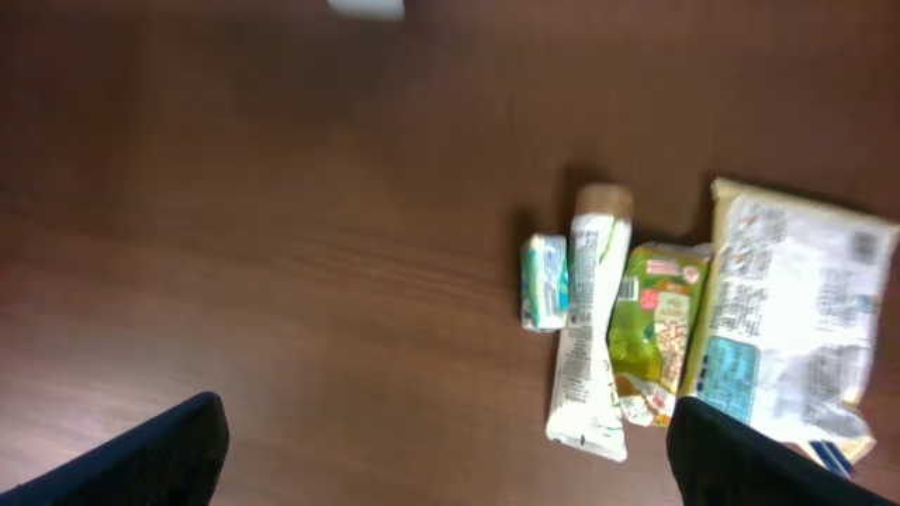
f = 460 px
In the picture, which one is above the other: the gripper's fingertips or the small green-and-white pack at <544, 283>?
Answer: the small green-and-white pack at <544, 283>
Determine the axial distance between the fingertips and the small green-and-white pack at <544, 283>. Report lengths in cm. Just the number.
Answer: 25.1
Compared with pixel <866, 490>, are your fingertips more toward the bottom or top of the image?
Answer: top
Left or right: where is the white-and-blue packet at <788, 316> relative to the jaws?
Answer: right
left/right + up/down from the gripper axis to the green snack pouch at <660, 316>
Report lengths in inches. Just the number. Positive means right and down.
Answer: (+6.4, +4.7)
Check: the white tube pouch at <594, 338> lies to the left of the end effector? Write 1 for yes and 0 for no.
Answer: 0
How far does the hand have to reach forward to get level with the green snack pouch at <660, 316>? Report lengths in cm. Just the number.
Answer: 22.6
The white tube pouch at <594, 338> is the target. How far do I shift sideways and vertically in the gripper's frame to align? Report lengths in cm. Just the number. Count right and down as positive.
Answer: (+11.3, +13.7)
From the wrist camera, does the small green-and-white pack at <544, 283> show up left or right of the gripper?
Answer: right
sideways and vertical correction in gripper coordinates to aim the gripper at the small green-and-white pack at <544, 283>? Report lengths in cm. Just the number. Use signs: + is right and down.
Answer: (+7.8, +10.4)
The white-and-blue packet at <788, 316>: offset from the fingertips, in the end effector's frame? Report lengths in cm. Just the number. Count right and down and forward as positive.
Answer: (+25.0, +11.0, +21.2)
